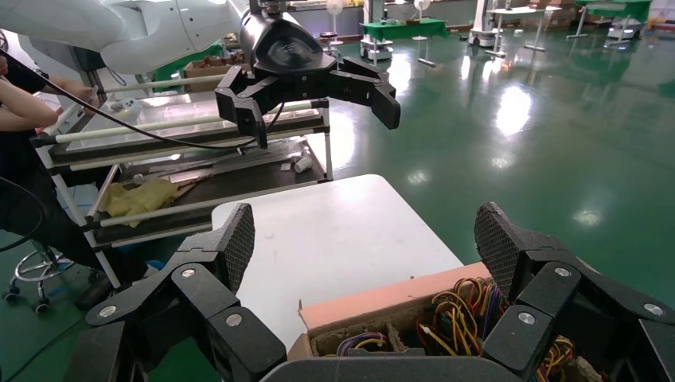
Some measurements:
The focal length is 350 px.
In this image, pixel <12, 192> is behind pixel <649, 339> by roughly 1.05 meters.
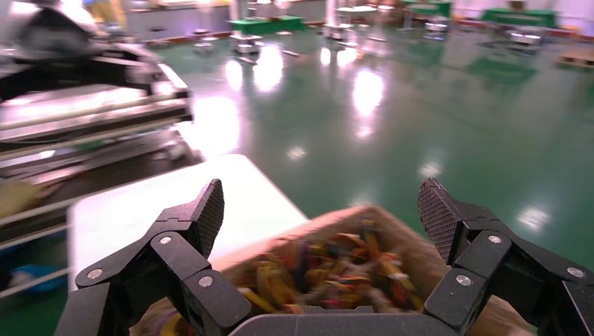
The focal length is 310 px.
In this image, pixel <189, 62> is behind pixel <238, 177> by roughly 3.79 meters.
